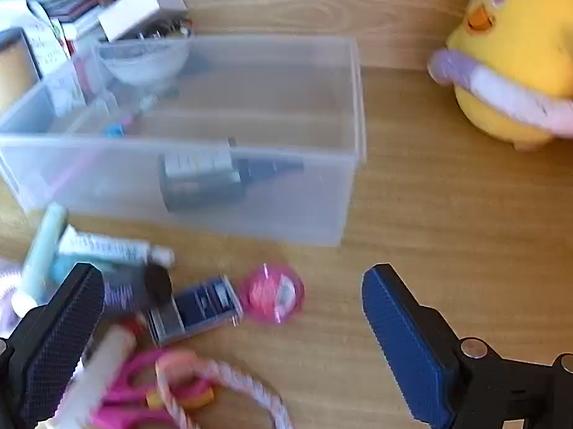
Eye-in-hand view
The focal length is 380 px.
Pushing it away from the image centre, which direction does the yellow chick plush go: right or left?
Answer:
Right
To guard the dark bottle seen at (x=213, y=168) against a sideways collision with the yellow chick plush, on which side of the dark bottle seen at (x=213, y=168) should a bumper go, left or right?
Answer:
Right
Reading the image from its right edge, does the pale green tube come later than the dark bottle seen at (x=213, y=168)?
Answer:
Yes
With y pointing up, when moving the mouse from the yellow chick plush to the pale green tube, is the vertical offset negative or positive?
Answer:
Negative
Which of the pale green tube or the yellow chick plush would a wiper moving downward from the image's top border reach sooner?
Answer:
The yellow chick plush
